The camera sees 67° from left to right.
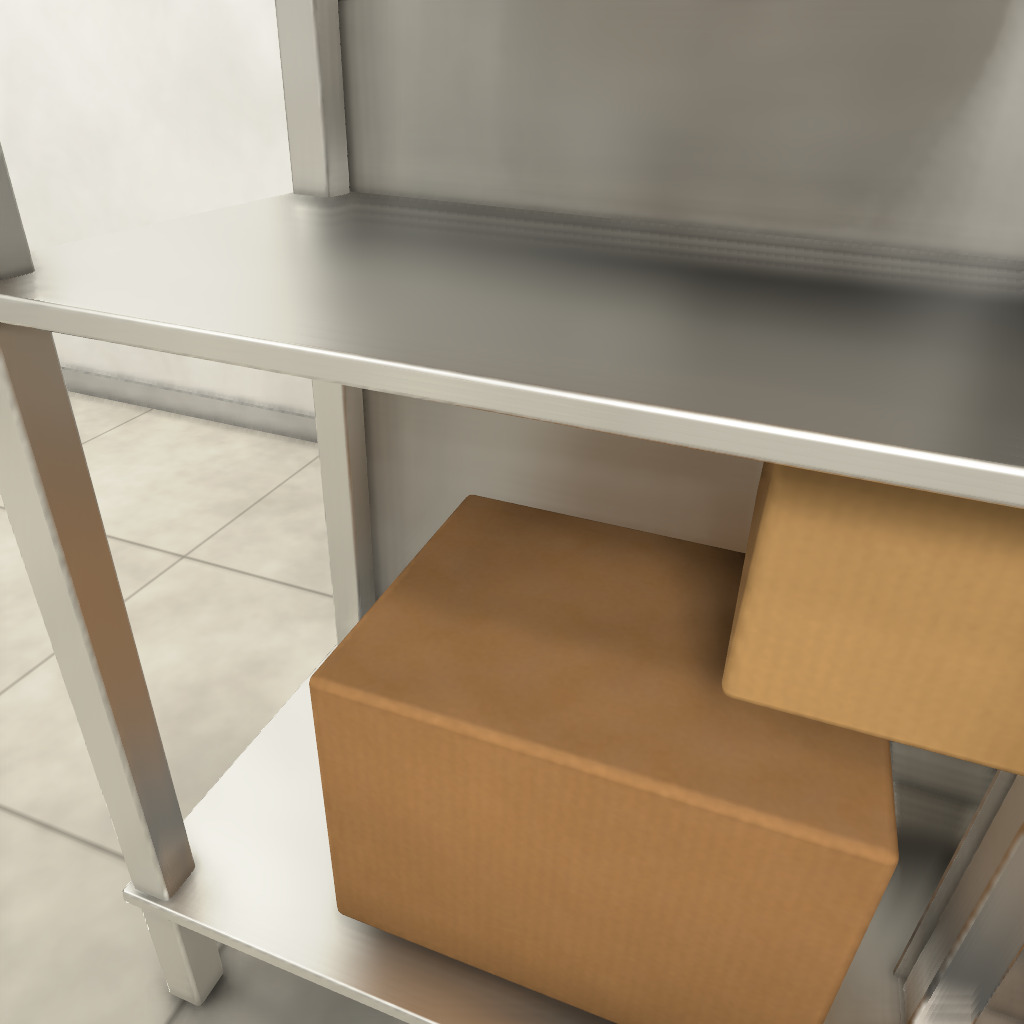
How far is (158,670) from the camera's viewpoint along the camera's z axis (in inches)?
52.16

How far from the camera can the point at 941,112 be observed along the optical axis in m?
0.61

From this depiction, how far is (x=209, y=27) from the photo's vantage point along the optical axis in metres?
1.69

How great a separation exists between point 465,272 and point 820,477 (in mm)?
274

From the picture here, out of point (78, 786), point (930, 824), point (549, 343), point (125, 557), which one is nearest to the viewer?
point (549, 343)

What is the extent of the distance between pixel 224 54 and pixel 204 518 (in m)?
1.03

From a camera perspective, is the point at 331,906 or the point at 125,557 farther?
the point at 125,557

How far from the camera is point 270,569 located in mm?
1593

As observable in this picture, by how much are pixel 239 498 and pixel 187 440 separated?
381 millimetres

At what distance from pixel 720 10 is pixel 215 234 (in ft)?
1.47

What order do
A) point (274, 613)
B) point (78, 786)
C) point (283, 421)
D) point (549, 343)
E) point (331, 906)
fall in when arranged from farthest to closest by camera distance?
point (283, 421) > point (274, 613) > point (78, 786) > point (331, 906) > point (549, 343)

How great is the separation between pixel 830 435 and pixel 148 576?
1516 millimetres

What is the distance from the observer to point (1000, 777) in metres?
0.59

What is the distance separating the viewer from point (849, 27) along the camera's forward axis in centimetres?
60.7

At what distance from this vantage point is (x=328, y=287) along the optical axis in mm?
485

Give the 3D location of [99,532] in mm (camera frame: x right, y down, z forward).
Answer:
(-312, 15, 584)

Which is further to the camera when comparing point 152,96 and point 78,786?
point 152,96

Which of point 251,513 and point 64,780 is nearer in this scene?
point 64,780

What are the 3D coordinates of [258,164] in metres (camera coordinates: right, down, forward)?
(-0.590, -0.809, 1.799)

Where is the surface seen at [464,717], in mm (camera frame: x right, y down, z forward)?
(-34, 148, 556)

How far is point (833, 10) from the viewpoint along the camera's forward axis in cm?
60.6

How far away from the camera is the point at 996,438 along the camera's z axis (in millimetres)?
323

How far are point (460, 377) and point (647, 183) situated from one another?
446 millimetres
